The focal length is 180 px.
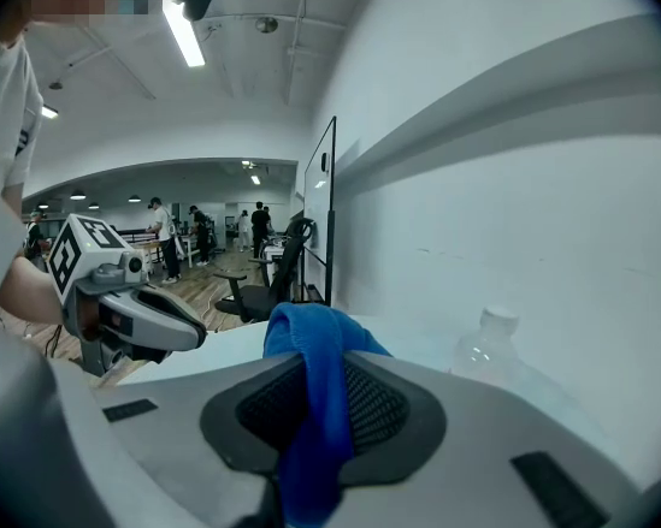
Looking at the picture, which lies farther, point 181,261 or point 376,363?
point 181,261

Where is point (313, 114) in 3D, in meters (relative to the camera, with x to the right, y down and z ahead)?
(-0.261, -2.282, 2.290)

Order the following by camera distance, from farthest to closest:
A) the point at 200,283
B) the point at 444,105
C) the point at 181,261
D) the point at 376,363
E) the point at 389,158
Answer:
the point at 181,261 > the point at 200,283 > the point at 389,158 > the point at 444,105 > the point at 376,363

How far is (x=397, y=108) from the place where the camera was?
22.43 inches

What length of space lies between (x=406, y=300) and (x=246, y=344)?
2.350ft

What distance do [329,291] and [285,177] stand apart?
12.694ft

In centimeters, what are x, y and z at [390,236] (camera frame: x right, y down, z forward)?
(33.2, -15.1, 96.4)

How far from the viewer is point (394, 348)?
0.452 metres

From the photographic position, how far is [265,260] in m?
1.647

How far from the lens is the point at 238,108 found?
2060 millimetres

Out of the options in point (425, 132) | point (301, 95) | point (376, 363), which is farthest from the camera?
point (301, 95)

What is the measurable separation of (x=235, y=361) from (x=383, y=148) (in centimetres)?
103.5

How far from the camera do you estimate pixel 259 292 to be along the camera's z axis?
4.789 ft

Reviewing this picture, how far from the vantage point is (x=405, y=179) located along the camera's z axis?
31.88 inches

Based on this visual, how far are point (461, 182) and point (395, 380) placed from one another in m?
0.704

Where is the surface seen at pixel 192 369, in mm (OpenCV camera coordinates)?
(-306, 237, 314)

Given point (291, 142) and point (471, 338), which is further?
point (291, 142)

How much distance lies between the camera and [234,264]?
3.395 meters

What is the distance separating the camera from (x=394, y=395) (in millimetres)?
63

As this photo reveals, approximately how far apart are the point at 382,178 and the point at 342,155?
1.331 feet

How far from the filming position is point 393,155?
0.850 metres

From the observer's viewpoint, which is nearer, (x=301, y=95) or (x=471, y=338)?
(x=471, y=338)

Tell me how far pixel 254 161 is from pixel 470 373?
3.112m
